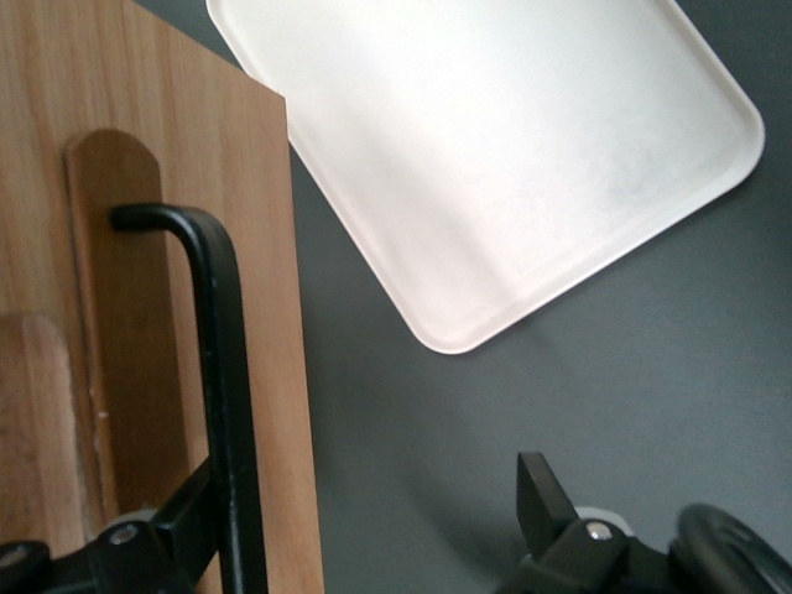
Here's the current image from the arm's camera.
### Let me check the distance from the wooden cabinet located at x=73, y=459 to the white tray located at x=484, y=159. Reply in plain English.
Around 0.316 meters.

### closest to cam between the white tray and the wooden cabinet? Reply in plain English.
The wooden cabinet sits closer.

